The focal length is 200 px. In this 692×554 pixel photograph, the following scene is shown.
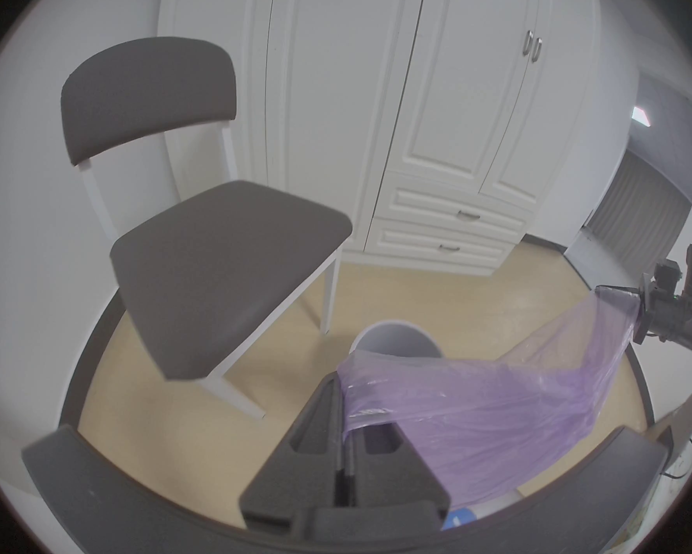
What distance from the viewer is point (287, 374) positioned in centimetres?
56.8

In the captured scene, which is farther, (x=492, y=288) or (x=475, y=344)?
(x=492, y=288)

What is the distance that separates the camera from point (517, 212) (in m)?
0.724

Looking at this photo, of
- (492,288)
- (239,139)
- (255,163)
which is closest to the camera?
(239,139)

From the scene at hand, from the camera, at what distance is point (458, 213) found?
2.444 ft

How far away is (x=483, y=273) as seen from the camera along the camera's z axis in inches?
40.49

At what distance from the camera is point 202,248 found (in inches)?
10.56

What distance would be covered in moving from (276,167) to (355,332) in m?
0.634

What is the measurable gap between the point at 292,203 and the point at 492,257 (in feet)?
3.390

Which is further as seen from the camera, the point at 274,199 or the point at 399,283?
the point at 399,283

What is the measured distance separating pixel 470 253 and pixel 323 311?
0.782 m

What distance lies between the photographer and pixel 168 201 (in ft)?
2.521

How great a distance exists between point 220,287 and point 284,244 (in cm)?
11.6

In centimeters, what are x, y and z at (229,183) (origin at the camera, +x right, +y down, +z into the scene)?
(-29.8, -23.8, 44.2)

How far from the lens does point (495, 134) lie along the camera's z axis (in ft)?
1.667

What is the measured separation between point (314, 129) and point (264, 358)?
72.9 centimetres

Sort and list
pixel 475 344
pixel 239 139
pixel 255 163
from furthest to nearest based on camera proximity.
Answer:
pixel 475 344
pixel 255 163
pixel 239 139

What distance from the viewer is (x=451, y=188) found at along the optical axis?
2.190ft

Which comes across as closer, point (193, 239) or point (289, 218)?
point (193, 239)

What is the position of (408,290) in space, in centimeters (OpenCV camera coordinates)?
(27.9, 6.2, 88.5)

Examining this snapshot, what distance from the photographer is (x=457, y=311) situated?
33.03 inches

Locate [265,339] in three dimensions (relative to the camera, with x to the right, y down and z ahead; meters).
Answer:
(-0.268, 0.209, 0.635)

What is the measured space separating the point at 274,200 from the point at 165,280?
26.9 cm
